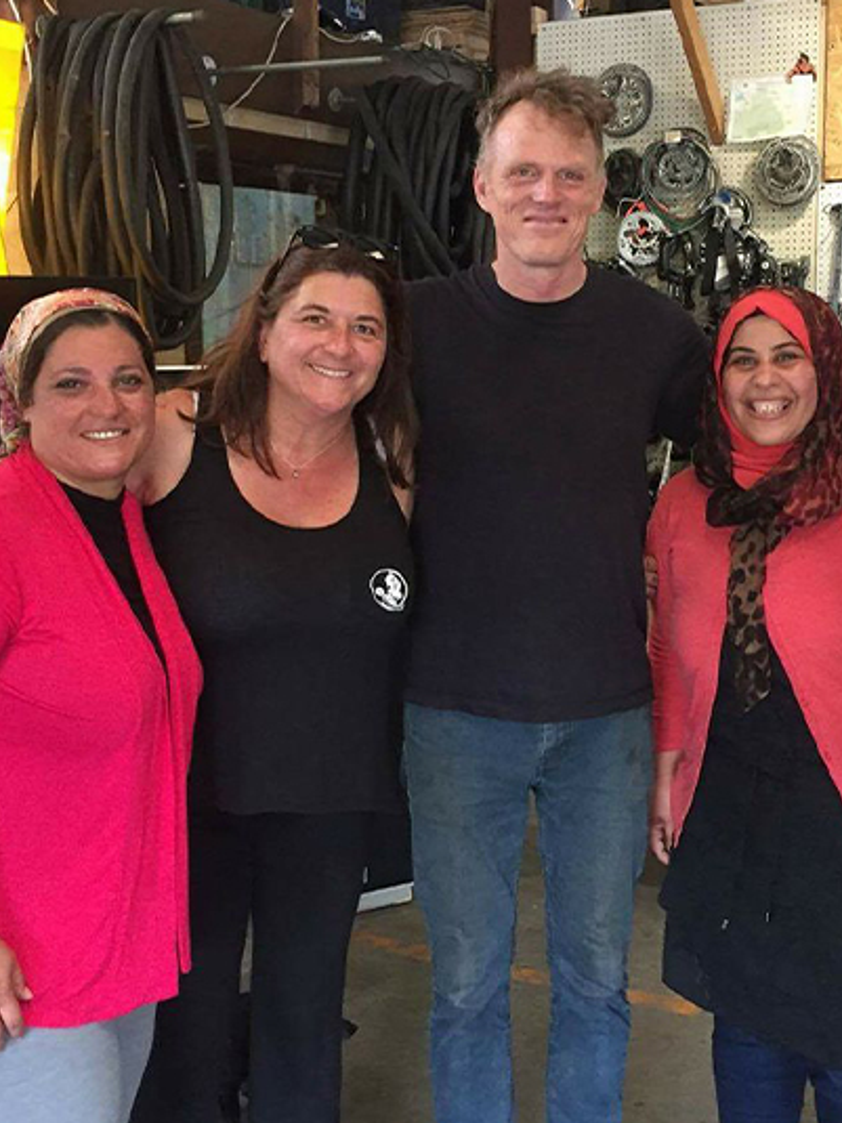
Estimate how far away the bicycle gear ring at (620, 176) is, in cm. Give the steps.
Edge pixels: (619, 148), (618, 212)
Real span ≈ 24.6 cm
Span in pixels = √((619 - 618)² + (212 - 148)²) = 64 px
Focal length ≈ 1410 px
Depth = focal length · real span / span in pixels = 1410 · 24.6 / 64 = 542.0 cm
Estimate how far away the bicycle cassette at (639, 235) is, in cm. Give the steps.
Edge pixels: (641, 201), (641, 270)
Real span ≈ 25.5 cm
Span in pixels = 270 - 201 = 69 px
Depth = focal length · real span / span in pixels = 1410 · 25.5 / 69 = 521.1 cm
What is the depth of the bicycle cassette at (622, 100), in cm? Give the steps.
Edge pixels: (624, 62), (624, 138)
Real span ≈ 29.3 cm
Span in pixels = 138 - 62 = 76 px
Depth = focal length · real span / span in pixels = 1410 · 29.3 / 76 = 543.6 cm
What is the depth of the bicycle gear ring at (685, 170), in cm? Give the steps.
Edge pixels: (680, 129), (680, 221)
Real span ≈ 34.6 cm
Span in pixels = 221 - 129 = 92 px
Depth = focal length · real span / span in pixels = 1410 · 34.6 / 92 = 530.3 cm
